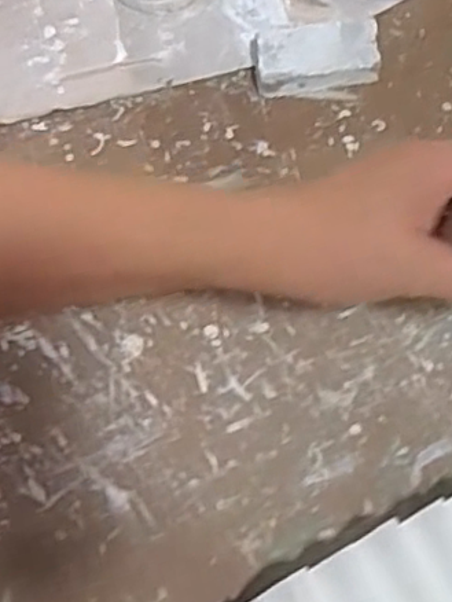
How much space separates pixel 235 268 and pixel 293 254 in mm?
23

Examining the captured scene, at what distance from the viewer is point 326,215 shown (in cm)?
31.5

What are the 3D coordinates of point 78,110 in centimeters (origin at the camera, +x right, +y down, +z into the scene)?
(-8.7, -11.3, 48.2)

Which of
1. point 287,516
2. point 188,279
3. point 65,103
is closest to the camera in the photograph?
point 188,279

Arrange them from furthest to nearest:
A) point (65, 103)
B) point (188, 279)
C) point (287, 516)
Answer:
point (65, 103), point (287, 516), point (188, 279)

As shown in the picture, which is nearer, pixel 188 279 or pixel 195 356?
pixel 188 279

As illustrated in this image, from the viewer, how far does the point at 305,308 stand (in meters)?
0.431

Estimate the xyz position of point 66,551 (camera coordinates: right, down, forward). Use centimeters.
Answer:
(-7.1, 11.2, 39.5)

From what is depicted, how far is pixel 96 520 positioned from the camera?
0.400 meters

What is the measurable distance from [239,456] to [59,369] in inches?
3.96

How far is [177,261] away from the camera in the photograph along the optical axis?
1.059ft

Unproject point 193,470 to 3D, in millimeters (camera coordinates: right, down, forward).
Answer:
(-15, 79, 407)

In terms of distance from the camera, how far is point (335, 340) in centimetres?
42.6

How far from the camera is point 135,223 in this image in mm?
309

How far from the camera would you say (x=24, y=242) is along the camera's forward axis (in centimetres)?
30.8

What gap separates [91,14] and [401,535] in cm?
35.5

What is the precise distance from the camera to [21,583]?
0.391m

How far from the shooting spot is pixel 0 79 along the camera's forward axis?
1.586 feet

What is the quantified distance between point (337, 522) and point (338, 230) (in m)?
0.151

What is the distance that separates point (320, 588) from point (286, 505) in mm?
52

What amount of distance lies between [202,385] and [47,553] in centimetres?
10.3

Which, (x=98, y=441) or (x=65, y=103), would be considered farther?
(x=65, y=103)
